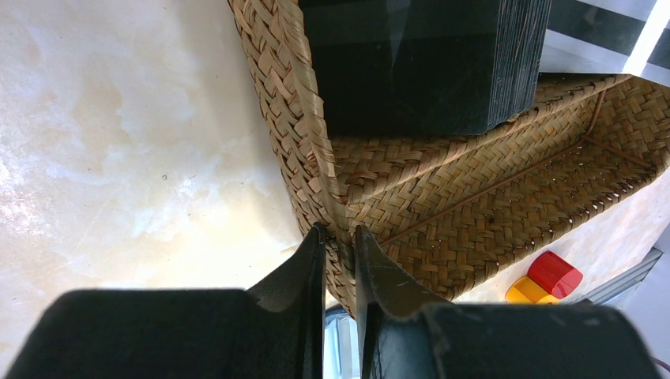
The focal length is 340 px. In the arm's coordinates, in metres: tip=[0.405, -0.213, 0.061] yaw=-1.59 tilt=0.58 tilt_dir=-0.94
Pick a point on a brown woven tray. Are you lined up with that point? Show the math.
Brown woven tray: pixel (464, 200)
Going straight down, the gripper lands at: (302, 188)
Gap right in the picture ~ 0.112 m
Gap up in the picture ~ -0.032 m
Picture right, in the arm's axes = (cos(yaw), sin(yaw)) = (cos(-1.59), sin(-1.59)) = (-0.019, -1.000)
Picture up, in the arm's axes = (-sin(yaw), cos(yaw)) = (1.000, -0.019)
Move = gap right * picture right + gap up * picture up = 0.112 * (-0.019, -1.000) + (-0.032) * (1.000, -0.019) = (-0.034, -0.111) m
Target = tip + move = (0.405, -0.213) + (-0.034, -0.111) = (0.371, -0.324) m
Length of the move = sqrt((-0.034)**2 + (-0.111)**2) = 0.116 m
Lined up (within 0.02 m)? 0.116 >= 0.02, so no
